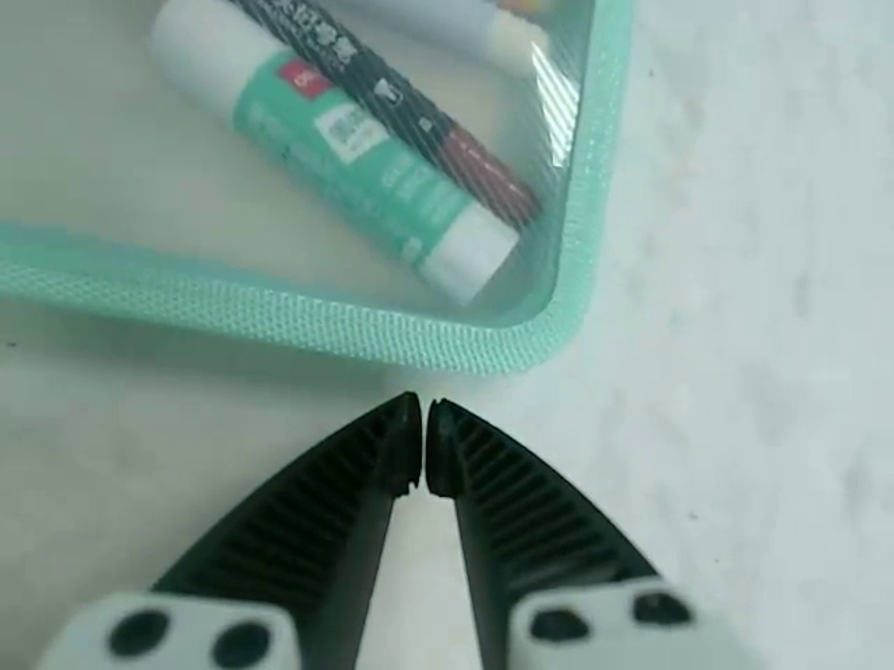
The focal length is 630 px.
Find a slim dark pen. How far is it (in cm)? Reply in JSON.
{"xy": [404, 119], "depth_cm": 16.4}
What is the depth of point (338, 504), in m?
0.10
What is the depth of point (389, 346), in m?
0.15
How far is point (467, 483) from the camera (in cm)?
11.1
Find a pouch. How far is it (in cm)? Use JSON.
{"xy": [278, 314], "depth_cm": 14.4}
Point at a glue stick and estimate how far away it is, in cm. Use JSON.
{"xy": [334, 147], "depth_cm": 15.8}
